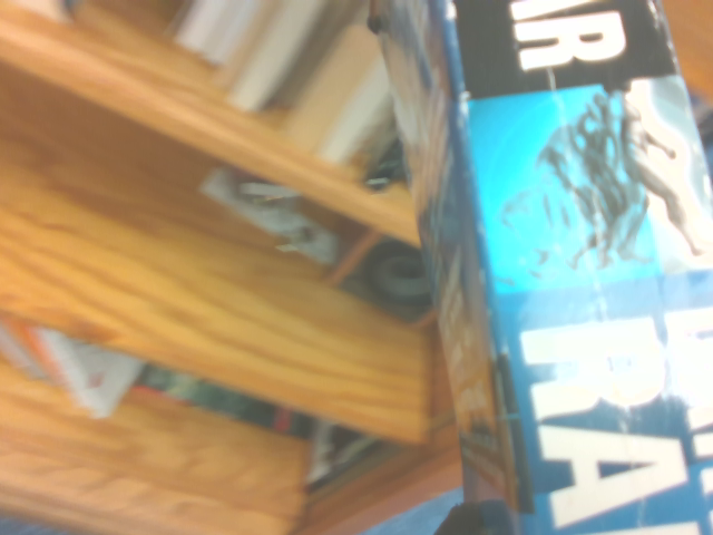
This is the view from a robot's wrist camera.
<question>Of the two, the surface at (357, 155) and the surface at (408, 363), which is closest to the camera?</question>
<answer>surface at (357, 155)</answer>
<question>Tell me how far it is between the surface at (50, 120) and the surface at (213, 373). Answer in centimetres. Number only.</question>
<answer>34.4</answer>
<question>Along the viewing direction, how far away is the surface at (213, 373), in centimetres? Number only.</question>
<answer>71.8</answer>
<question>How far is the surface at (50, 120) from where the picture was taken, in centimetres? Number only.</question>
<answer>77.2</answer>
